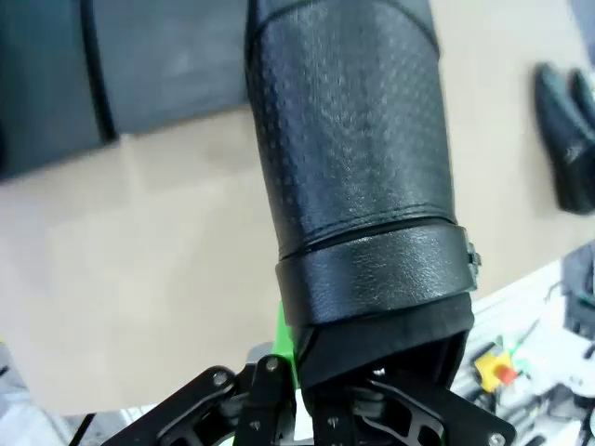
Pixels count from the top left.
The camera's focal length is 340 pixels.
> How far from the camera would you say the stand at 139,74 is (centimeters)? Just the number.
28.1
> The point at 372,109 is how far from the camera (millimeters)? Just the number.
98
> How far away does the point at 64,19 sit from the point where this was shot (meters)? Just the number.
0.233
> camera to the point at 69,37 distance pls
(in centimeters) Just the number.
24.3
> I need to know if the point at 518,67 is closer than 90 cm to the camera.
yes
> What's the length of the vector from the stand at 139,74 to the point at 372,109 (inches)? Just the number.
11.0
